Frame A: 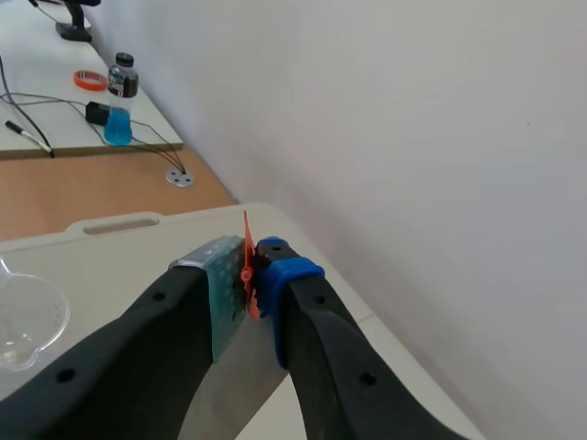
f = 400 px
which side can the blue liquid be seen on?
left
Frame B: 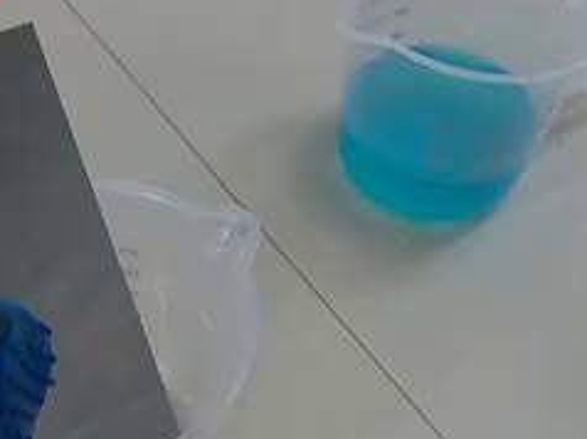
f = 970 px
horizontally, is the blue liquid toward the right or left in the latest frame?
right
